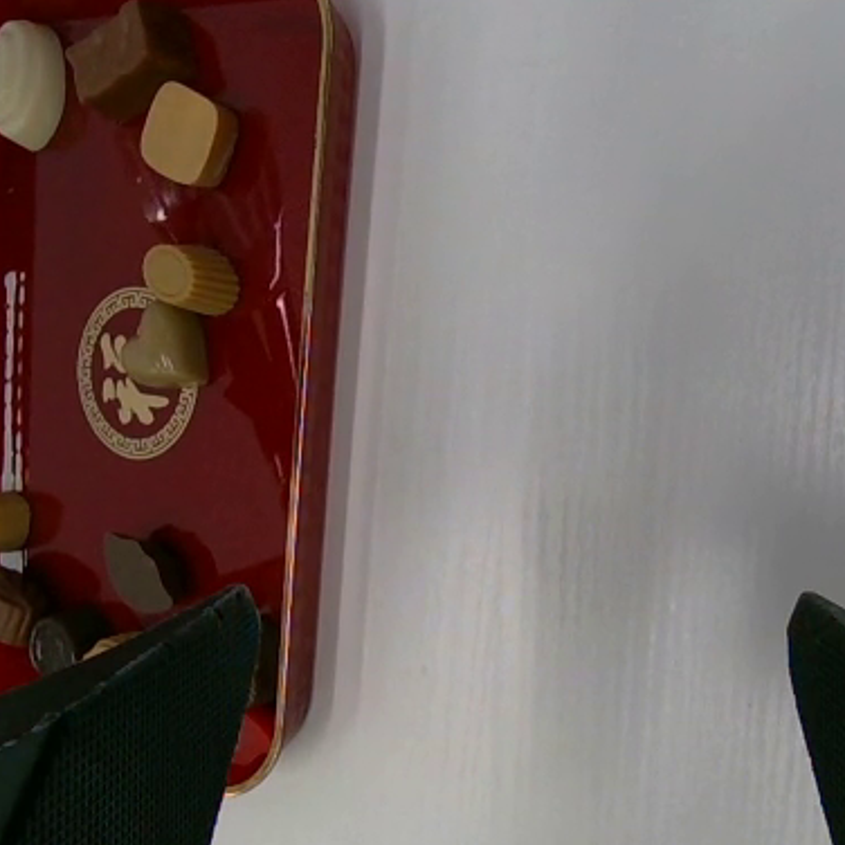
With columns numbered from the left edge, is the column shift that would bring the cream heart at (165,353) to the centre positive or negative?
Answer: Positive
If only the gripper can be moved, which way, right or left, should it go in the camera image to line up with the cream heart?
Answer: Left
